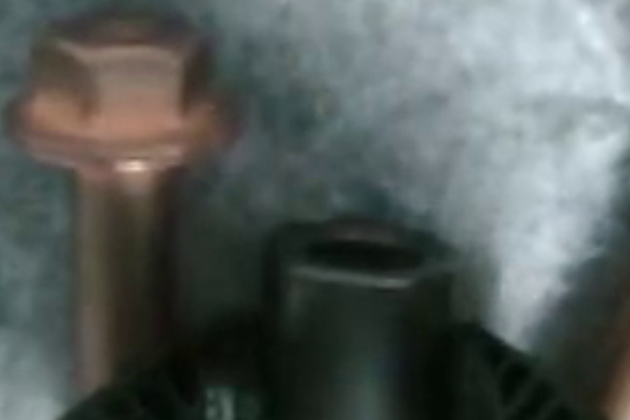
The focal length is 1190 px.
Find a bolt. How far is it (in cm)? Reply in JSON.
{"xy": [118, 105], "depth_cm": 9.9}
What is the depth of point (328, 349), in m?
0.102
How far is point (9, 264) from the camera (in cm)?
11.4
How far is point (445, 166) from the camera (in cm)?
11.0
